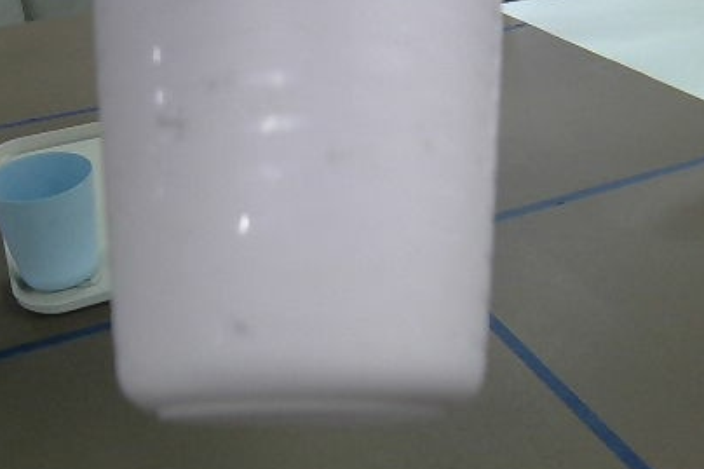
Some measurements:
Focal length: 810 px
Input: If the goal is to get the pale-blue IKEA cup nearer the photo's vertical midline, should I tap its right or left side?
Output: left
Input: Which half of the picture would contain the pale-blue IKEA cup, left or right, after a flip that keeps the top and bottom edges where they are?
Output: right
